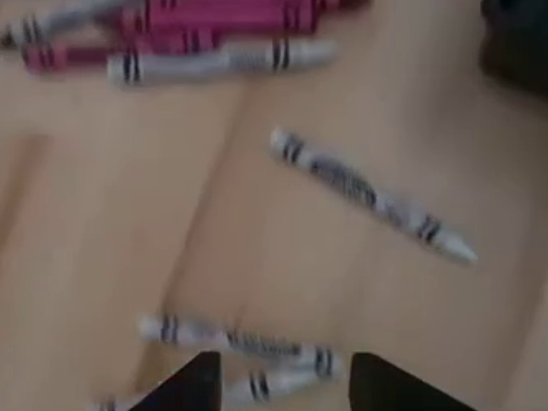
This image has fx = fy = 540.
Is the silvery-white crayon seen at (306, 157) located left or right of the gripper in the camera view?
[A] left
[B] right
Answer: [B] right
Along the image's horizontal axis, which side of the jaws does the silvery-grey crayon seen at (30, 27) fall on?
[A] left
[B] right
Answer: [A] left
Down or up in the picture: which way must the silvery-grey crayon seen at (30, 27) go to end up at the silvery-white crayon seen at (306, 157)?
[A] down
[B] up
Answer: [A] down
